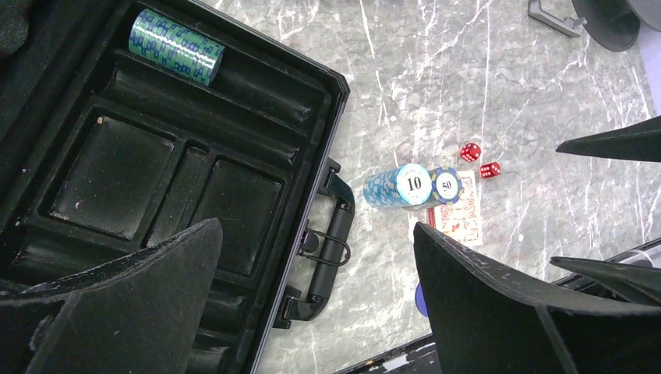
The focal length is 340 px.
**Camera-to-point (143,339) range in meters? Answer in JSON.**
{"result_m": 0.088}

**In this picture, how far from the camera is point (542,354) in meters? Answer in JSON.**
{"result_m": 0.060}

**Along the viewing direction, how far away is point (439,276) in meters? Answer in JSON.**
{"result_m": 0.115}

